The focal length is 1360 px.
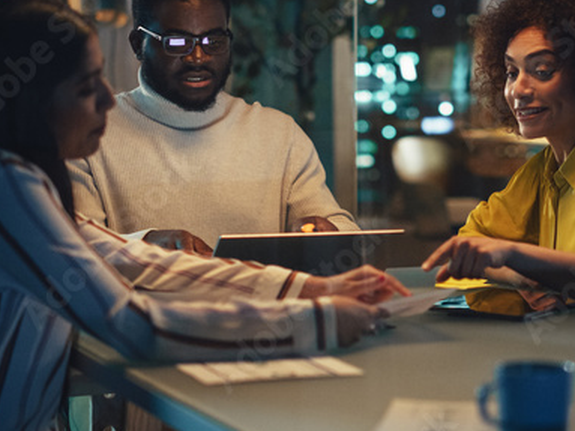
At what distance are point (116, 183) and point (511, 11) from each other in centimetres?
97

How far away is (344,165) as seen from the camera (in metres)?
4.41

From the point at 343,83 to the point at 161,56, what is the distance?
1425 mm

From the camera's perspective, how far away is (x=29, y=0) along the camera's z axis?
197 cm

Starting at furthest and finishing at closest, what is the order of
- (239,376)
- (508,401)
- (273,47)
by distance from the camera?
(273,47)
(239,376)
(508,401)

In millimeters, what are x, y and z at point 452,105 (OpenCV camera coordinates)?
(712, -474, 5858)

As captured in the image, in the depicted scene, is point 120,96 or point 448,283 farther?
point 120,96

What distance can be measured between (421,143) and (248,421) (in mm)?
4144

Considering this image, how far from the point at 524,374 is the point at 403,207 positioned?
12.9ft

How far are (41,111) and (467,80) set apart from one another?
420 centimetres

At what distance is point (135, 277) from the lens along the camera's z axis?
2.25m

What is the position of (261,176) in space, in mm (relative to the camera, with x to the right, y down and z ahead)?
(-58, -91, 3213)

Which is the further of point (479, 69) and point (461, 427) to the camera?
point (479, 69)

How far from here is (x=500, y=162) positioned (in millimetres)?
5992

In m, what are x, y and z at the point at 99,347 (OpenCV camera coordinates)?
(-0.28, 0.20, 2.07)

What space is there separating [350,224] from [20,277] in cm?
139

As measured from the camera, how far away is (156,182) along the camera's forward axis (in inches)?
123

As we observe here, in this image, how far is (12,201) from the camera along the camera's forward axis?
1.81 metres

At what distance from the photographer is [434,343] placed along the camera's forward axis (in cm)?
206

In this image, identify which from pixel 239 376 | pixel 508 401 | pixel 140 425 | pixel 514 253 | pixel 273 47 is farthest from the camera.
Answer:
pixel 273 47

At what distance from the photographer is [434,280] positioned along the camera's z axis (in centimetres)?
265

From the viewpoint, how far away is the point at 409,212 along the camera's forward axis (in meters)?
5.37

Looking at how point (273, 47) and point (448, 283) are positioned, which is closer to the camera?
point (448, 283)
